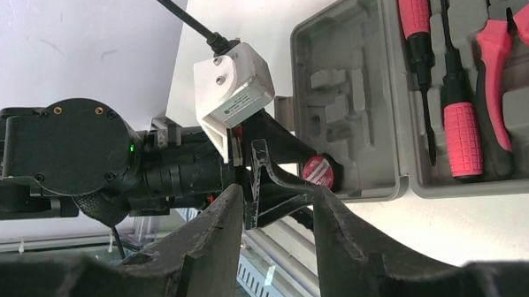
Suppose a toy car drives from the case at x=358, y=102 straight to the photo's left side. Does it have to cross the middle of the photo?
Yes
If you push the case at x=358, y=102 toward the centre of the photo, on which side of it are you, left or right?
Right
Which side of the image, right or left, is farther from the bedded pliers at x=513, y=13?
Left
